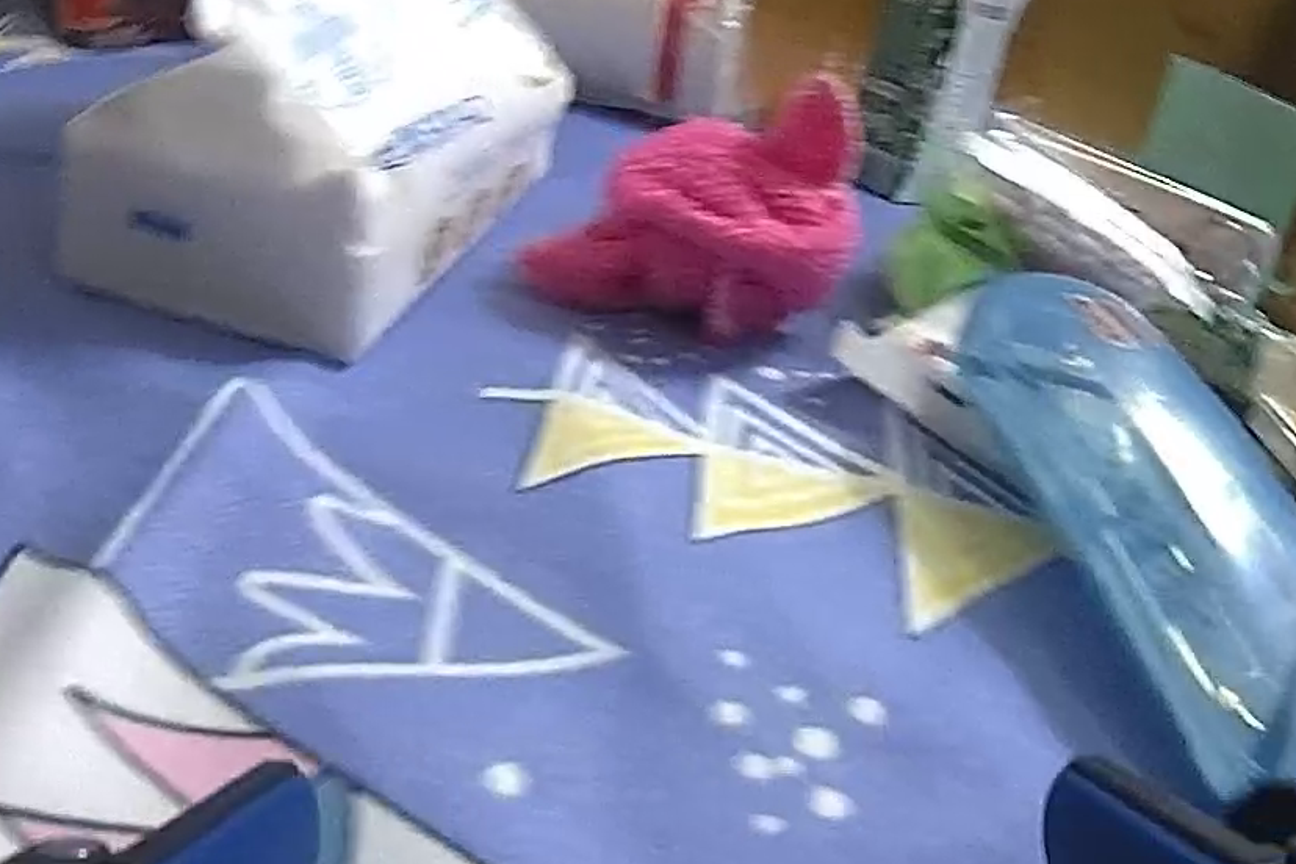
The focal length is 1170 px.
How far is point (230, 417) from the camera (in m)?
0.229
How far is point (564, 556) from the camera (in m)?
0.223
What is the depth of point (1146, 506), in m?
0.229
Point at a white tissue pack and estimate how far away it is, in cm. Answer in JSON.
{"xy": [309, 162], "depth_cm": 23.3}
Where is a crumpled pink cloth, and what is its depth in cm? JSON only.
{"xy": [716, 224], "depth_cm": 28.4}
